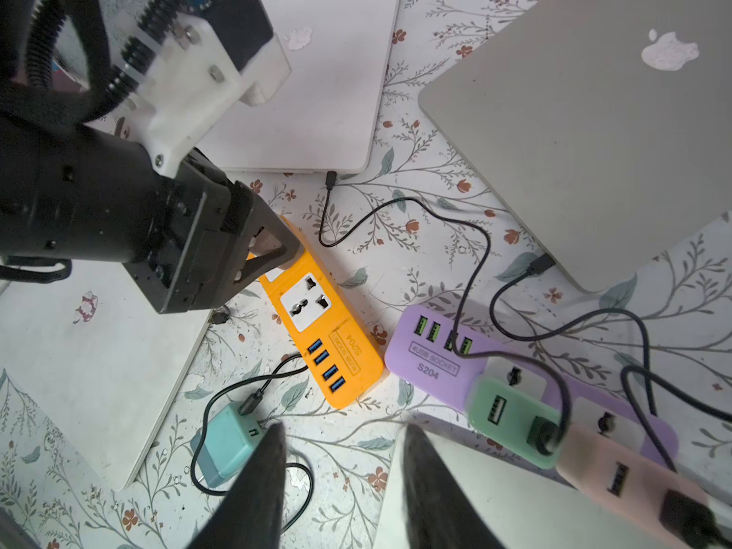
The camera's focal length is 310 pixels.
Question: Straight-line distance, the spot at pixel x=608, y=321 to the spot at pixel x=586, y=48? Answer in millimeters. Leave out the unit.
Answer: 207

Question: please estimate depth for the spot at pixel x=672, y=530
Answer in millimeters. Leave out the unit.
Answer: 127

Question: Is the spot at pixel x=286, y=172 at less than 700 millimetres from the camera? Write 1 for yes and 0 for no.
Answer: 1

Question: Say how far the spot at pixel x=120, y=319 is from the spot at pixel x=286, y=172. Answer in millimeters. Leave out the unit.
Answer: 228

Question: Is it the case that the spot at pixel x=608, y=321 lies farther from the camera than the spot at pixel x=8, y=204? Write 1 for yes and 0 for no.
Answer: 1

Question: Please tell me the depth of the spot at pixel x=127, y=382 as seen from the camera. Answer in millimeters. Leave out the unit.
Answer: 285

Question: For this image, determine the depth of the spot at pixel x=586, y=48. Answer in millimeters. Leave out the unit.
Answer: 262

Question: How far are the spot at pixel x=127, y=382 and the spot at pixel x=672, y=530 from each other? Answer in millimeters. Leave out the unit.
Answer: 383

